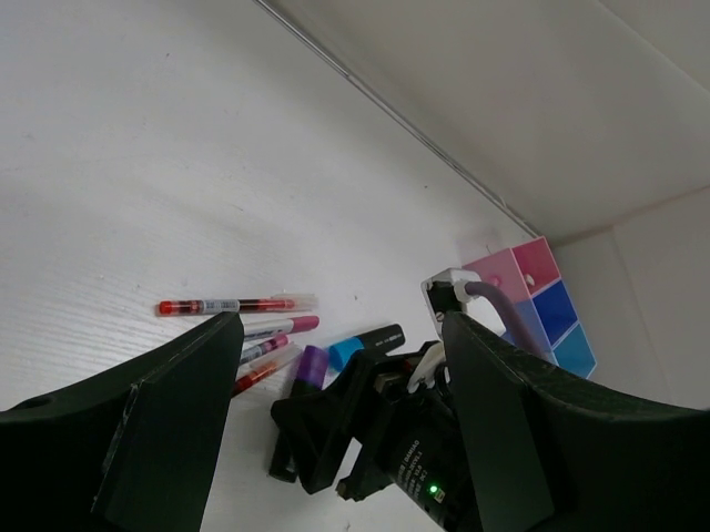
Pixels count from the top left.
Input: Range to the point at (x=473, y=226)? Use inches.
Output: That's 27.6 in.
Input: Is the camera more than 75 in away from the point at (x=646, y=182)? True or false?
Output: false
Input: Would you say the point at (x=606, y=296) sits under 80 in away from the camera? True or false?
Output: true
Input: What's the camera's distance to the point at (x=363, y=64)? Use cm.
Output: Maybe 60.9 cm.
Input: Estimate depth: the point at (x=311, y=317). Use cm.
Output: The camera is 38.2 cm from the point at (x=311, y=317).
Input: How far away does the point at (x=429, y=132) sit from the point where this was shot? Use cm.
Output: Roughly 69.8 cm.
